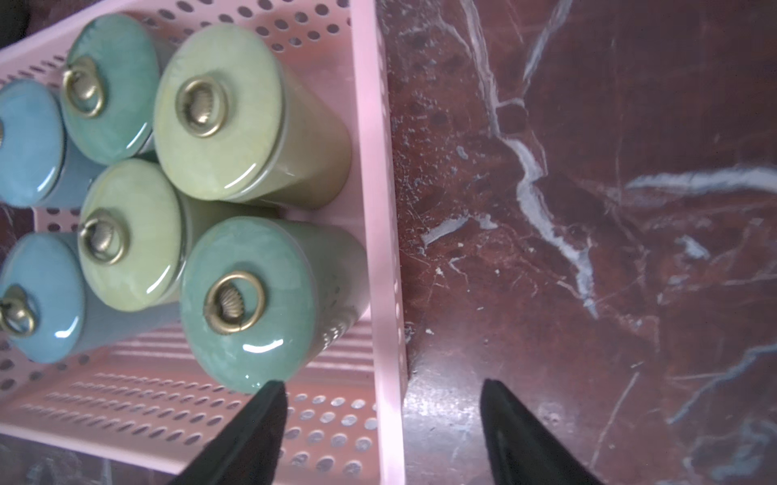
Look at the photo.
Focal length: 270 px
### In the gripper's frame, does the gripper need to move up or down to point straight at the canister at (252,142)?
up

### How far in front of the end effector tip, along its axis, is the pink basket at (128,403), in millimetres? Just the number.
70

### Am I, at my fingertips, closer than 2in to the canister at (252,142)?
Nope

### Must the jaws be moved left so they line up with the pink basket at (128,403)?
Yep

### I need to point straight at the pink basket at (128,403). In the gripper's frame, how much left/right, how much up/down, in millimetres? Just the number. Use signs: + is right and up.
-196, -111

